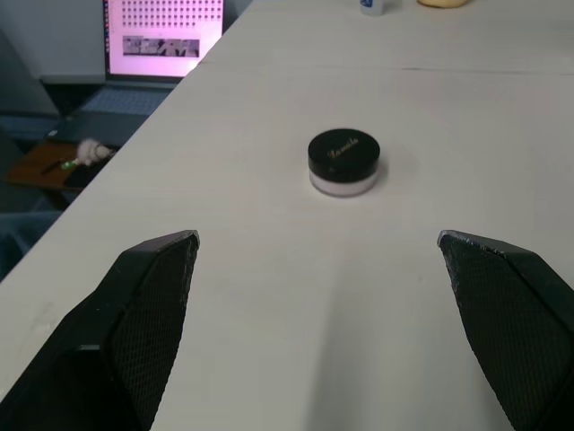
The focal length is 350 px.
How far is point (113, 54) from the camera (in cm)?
98.5
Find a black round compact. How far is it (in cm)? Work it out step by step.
Location: (343, 154)
Endpoints: (308, 162), (378, 162)
Size in the image = 378 - 308 = 70 px
True size ~ 5.1 cm
Distance from the camera = focal length * true size / size in the image = 350 * 5.1 / 70 = 25.5 cm
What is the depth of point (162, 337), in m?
0.074
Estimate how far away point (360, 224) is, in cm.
24.9
